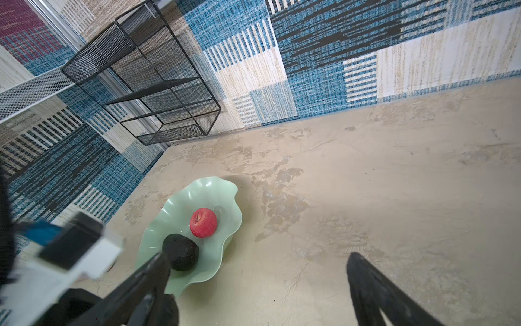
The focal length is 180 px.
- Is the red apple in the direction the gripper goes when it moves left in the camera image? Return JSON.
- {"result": "yes"}
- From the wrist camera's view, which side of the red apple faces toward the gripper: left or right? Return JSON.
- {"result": "right"}
